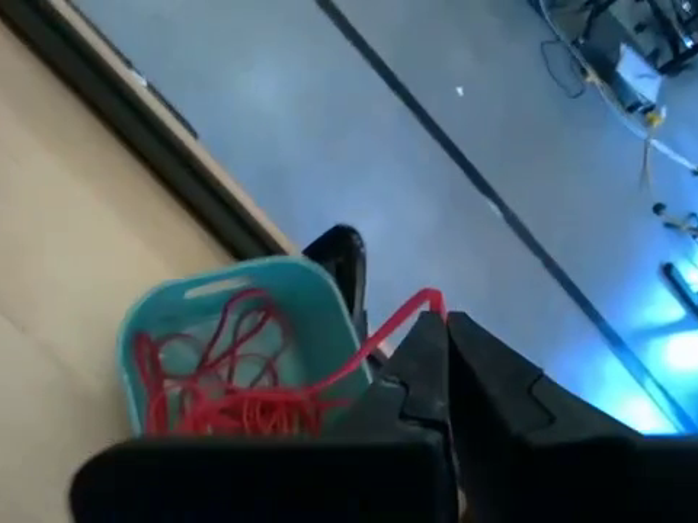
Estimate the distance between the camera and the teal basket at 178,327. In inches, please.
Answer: approx. 10.3 inches
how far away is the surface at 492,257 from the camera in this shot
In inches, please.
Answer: approx. 63.1 inches
